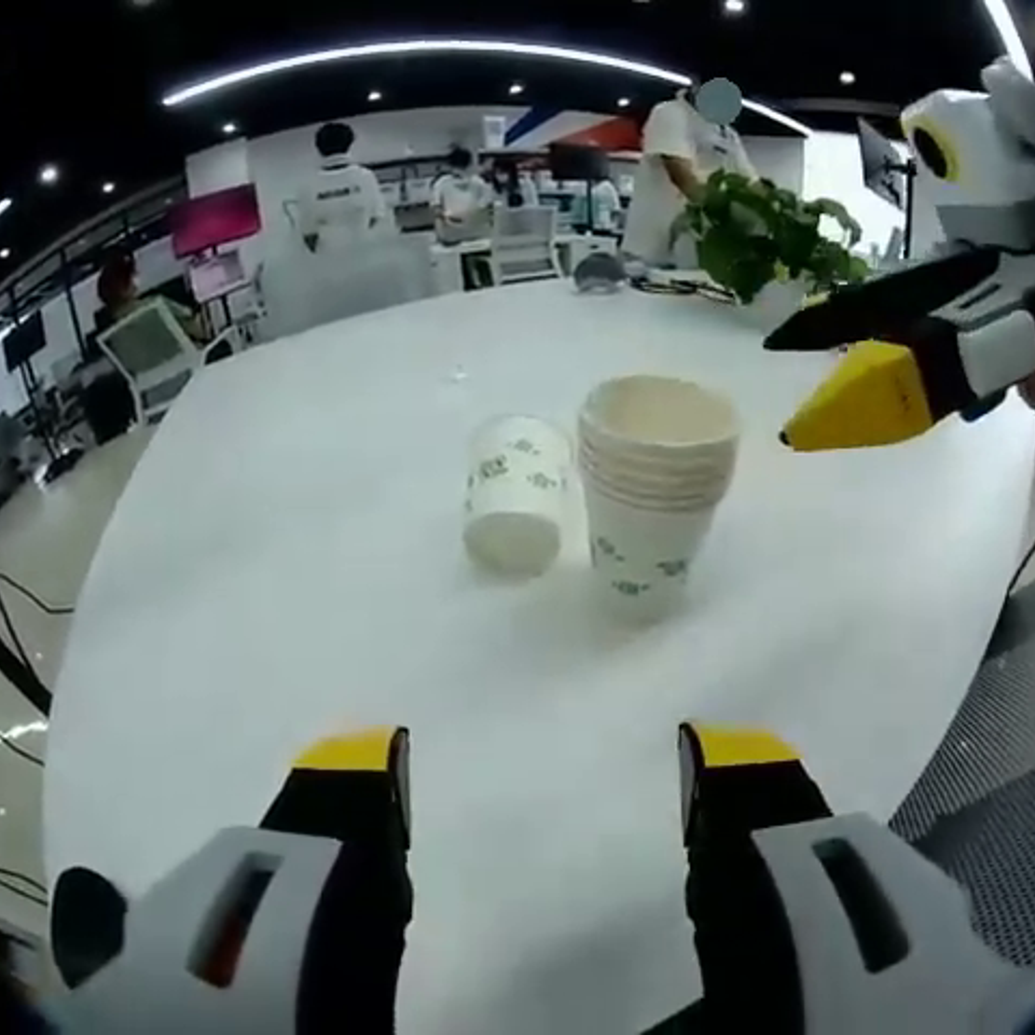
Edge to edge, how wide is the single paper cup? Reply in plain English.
Side to side, the width of the single paper cup is about 5.9 cm.
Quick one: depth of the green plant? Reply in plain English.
The green plant is at a depth of 58.7 cm.
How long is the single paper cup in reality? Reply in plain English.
End to end, the single paper cup spans about 10.0 cm.
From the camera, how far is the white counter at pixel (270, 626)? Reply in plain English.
The depth of the white counter is 24.9 cm.
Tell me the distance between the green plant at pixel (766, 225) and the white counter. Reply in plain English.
The real-world distance between the green plant and the white counter is approximately 86.5 cm.
